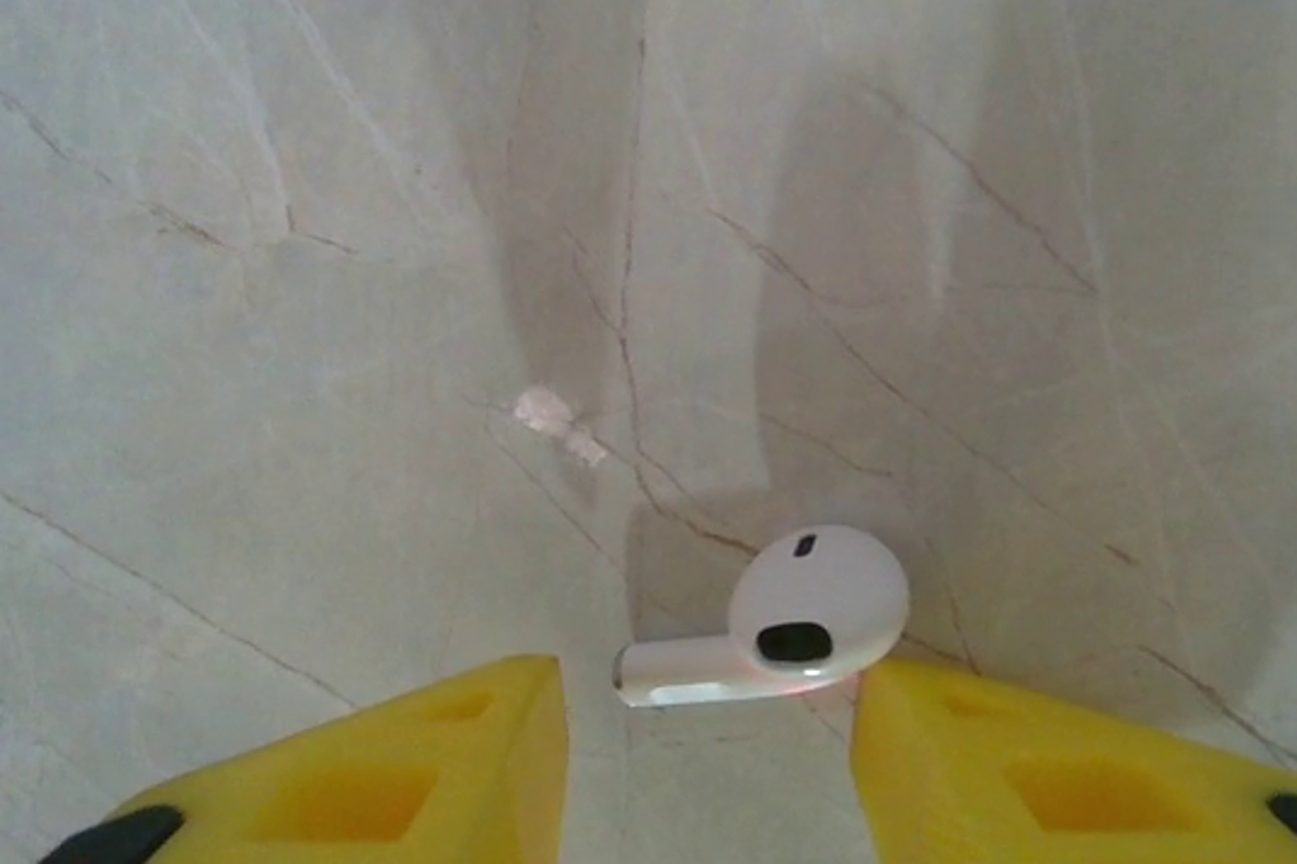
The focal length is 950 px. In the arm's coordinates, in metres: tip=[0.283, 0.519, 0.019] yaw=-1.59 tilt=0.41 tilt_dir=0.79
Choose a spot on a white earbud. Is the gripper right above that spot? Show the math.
White earbud: at (819, 606)
Where the gripper would land: (722, 695)
Gap right in the image ≈ 0.011 m
Gap up in the image ≈ 0.014 m
Image right, in the arm's axes = (cos(yaw), sin(yaw)) = (cos(-1.59), sin(-1.59)) = (-0.019, -1.000)
Image up, in the arm's axes = (-sin(yaw), cos(yaw)) = (1.000, -0.019)
Move = gap right × image right + gap up × image up = 0.011 × (-0.019, -1.000) + 0.014 × (1.000, -0.019) = (0.014, -0.011) m
Target = tip + move = (0.283, 0.519) + (0.014, -0.011) = (0.297, 0.508) m
Distance to move = √(0.014² + (-0.011)²) = 0.018 m
Lined up (within 0.02 m)? 0.018 < 0.02, so yes
